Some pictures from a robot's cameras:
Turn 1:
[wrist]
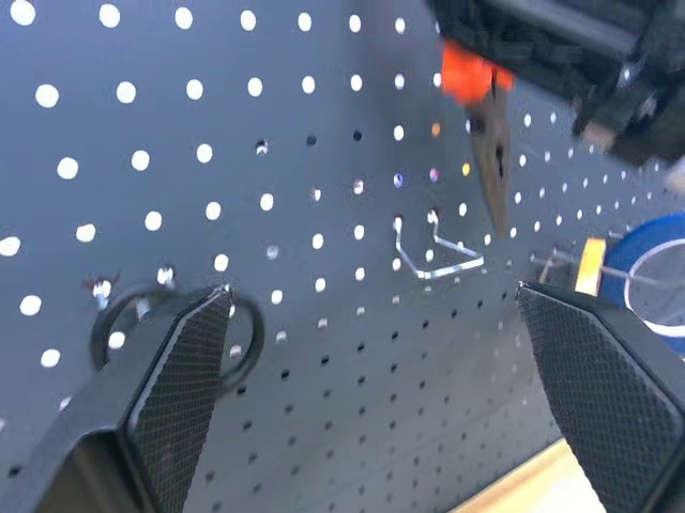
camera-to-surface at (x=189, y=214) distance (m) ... 0.182
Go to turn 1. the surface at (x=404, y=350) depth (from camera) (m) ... 0.264
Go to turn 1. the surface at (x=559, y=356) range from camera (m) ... 0.089
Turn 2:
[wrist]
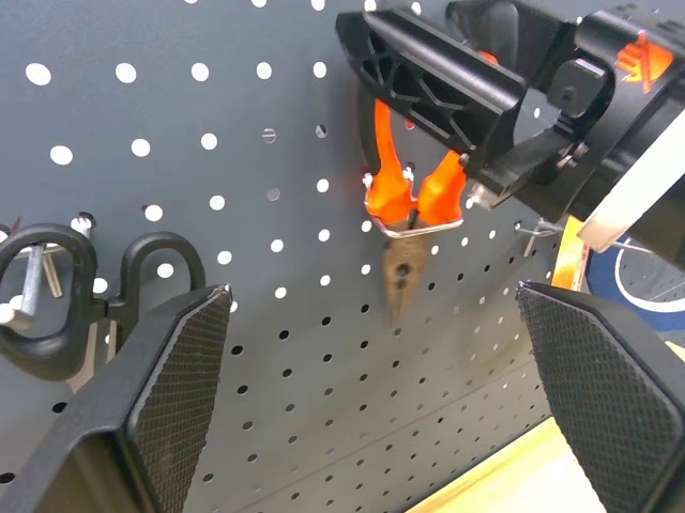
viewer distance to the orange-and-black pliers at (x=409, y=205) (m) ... 0.189
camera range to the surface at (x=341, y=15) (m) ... 0.136
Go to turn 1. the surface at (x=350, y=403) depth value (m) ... 0.256
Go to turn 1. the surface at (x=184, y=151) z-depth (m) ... 0.173
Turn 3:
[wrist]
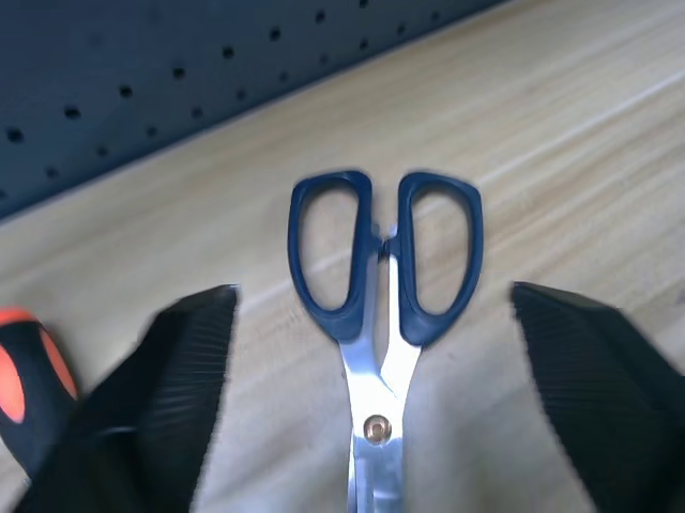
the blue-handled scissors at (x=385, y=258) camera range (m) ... 0.182
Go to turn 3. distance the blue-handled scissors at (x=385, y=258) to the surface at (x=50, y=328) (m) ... 0.143
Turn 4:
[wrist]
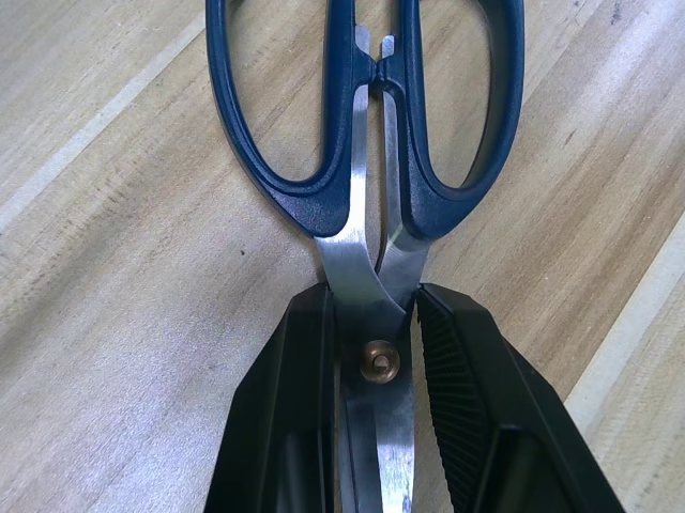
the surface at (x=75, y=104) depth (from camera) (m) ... 0.105
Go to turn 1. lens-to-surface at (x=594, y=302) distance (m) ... 0.082
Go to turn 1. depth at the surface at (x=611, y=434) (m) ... 0.070
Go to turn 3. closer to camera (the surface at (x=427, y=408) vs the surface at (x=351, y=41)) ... surface at (x=427, y=408)
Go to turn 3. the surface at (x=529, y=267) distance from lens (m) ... 0.177
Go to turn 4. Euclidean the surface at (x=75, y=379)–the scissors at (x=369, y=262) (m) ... 0.073
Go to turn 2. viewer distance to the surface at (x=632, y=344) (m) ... 0.069
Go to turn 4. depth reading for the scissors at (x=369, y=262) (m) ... 0.097
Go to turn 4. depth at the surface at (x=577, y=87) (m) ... 0.122
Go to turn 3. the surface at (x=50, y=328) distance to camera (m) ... 0.174
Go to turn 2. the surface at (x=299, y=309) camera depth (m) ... 0.202
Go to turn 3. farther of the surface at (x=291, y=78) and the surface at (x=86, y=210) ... surface at (x=291, y=78)
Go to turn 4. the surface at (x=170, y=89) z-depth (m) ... 0.107
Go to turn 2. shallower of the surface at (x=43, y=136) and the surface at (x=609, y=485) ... surface at (x=609, y=485)
